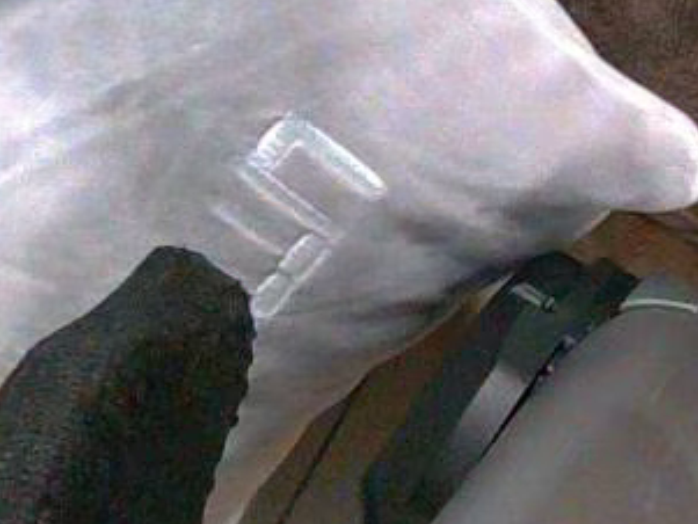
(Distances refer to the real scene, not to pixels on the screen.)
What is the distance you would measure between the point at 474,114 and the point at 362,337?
67 mm

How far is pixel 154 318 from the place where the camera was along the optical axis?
0.285 feet

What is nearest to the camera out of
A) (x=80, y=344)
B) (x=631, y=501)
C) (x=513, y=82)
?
(x=80, y=344)

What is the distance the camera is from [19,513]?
6.5 cm

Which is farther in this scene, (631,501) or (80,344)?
(631,501)

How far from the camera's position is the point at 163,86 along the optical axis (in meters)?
0.210

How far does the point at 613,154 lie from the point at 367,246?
5.8cm

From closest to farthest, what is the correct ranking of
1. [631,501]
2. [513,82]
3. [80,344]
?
1. [80,344]
2. [631,501]
3. [513,82]

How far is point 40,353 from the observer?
0.080 meters

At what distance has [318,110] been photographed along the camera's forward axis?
0.651 ft

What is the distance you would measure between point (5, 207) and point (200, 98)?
6.2 cm

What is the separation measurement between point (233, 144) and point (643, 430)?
0.348ft

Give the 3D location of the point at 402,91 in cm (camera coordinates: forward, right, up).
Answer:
(19.1, 1.1, 3.5)

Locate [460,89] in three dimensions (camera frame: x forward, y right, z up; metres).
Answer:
(0.187, 0.022, 0.035)

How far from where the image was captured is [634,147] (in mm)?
179

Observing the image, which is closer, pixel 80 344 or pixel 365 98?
pixel 80 344

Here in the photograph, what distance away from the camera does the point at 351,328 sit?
228 mm

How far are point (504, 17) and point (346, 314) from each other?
8.0 centimetres

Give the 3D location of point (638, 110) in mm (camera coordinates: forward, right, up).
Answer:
(175, 56, 29)

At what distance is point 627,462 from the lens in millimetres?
146

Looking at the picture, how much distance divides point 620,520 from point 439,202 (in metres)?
0.085

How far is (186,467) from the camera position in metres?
0.089
